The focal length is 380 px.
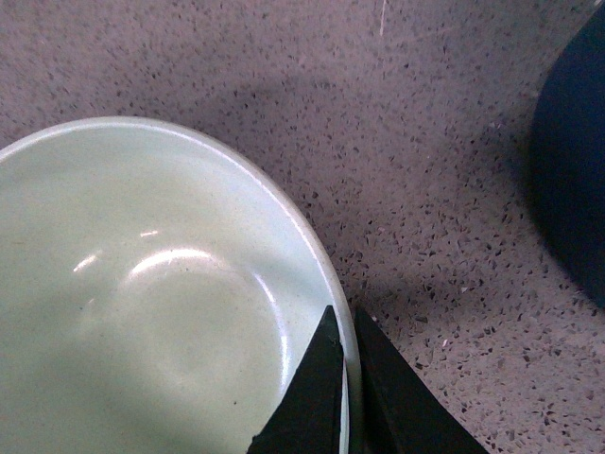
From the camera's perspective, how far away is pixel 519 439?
129 mm

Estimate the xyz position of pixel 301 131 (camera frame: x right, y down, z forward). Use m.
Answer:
(-0.001, -0.041, 0.155)

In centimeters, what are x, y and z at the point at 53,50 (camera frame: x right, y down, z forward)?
(-11.8, -8.5, 17.6)

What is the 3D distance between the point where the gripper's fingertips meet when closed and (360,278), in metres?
0.045

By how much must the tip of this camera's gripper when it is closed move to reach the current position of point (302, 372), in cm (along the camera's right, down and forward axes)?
(-0.8, 0.5, -2.7)

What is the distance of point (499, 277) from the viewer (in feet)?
0.451

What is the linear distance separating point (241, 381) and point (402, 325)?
62 mm

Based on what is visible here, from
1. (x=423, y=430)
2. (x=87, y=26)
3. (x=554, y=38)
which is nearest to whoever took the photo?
(x=423, y=430)

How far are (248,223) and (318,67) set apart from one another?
7.8 cm

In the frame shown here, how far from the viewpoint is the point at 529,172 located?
0.142 metres

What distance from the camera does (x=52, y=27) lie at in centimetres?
17.8

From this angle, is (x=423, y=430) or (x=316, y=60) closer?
(x=423, y=430)

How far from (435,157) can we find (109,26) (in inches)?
6.29

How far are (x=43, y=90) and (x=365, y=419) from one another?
195 millimetres

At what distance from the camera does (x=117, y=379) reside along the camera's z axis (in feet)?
0.455

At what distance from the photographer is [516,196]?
0.464ft

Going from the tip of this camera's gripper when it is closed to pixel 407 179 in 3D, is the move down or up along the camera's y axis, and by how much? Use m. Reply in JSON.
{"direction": "up", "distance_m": 0.043}

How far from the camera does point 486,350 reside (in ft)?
0.440

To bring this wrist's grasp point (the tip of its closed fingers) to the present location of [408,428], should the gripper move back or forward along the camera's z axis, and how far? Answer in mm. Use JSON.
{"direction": "back", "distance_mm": 39}

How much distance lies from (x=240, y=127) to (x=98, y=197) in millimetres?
63

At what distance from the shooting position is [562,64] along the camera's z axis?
13.7cm

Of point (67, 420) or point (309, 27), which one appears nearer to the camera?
point (67, 420)

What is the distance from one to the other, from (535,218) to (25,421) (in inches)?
7.63

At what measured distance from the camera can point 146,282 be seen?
144 mm

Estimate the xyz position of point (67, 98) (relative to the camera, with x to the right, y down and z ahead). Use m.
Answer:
(-0.108, -0.061, 0.171)

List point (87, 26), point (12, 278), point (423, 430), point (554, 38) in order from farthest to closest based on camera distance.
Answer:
point (87, 26), point (554, 38), point (12, 278), point (423, 430)

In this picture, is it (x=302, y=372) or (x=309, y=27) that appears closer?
(x=302, y=372)
